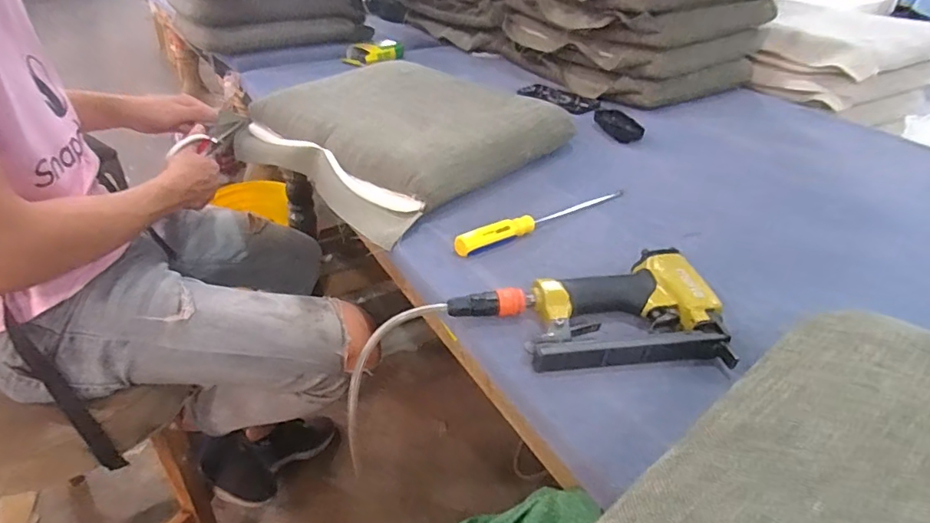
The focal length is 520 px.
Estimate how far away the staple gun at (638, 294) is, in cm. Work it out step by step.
Edges: (445, 310), (722, 305)
Physical size ≈ 26.5 cm
Size in the image = √((722 - 445)² + (310 - 305)²) = 277 px
Depth = focal length · physical size / size in the image = 520 · 26.5 / 277 = 49.7 cm
